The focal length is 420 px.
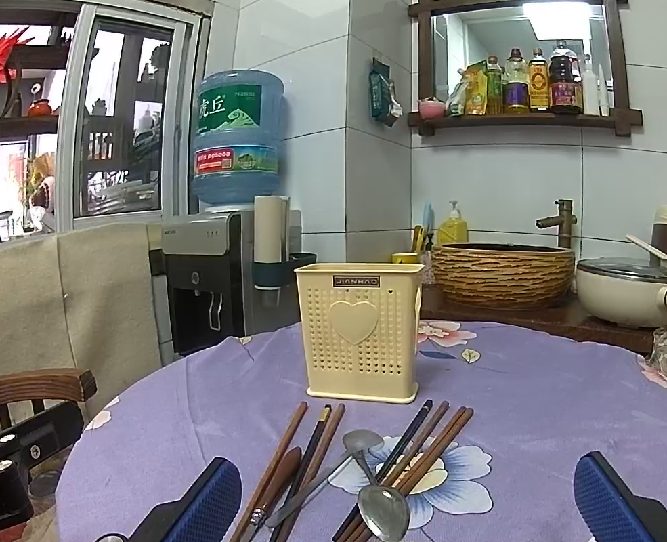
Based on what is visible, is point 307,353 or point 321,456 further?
point 307,353

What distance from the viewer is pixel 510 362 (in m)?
0.550

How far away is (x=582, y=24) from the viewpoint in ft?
3.352

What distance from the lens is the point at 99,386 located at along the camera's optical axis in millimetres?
1019

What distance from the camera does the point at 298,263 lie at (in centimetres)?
108.7

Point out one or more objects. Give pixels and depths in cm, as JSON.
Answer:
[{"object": "cream perforated utensil holder", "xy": [359, 330], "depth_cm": 45.9}, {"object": "purple floral tablecloth", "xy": [545, 398], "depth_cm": 41.9}, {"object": "wooden-handled spoon", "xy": [247, 530], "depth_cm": 24.8}, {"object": "metal spoon", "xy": [384, 510], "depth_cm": 25.6}]

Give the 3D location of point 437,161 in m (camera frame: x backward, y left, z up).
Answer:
(-1.381, -0.344, 0.387)

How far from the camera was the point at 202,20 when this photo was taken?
1225 millimetres

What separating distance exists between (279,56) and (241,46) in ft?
0.743

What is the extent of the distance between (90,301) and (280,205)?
586mm

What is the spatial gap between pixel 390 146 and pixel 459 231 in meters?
0.360

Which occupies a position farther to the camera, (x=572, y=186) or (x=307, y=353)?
(x=572, y=186)

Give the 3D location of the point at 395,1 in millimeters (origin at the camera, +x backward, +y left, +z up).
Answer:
(-1270, -167, 990)

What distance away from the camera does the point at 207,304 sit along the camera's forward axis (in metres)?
1.124

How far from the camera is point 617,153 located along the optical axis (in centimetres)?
102.4

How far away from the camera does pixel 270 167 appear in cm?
115.0

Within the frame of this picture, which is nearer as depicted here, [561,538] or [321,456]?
[561,538]

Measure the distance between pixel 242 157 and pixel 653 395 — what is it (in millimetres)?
1046
